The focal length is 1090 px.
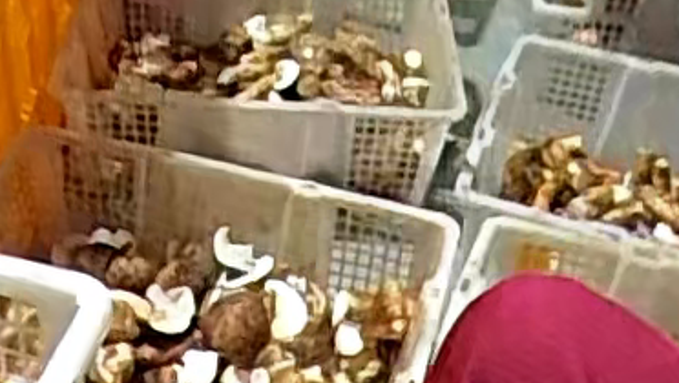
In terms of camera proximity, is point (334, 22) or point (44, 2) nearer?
point (44, 2)

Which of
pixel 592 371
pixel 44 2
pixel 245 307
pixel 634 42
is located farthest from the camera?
pixel 634 42

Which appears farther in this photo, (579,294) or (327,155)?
(327,155)

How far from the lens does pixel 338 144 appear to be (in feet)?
4.03

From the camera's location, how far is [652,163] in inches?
51.18

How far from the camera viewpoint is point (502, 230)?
1.03 metres

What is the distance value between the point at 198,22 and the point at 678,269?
704 mm

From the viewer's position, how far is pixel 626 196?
50.05 inches

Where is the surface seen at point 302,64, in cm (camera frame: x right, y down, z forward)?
(-4.5, -15.0, 130.3)

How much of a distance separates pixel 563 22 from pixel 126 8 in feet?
1.85

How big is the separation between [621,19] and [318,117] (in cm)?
38.8

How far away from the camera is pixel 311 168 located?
4.184 feet

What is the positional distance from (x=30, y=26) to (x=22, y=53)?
3.2 cm

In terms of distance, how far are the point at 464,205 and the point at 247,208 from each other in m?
0.23

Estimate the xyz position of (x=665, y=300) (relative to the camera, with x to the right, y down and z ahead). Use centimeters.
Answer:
(30.9, 10.4, 105.5)

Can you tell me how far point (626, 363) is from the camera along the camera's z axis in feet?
1.87

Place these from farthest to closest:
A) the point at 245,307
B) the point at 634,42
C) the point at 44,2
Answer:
the point at 634,42
the point at 44,2
the point at 245,307

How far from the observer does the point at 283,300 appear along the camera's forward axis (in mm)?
1073

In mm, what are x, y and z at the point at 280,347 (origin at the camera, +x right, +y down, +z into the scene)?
(-55, 144, 1003)

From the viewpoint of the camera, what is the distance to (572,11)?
1.34 metres

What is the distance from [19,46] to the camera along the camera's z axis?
1161mm

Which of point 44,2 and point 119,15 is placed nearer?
point 44,2

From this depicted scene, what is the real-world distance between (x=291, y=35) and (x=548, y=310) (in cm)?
84.9
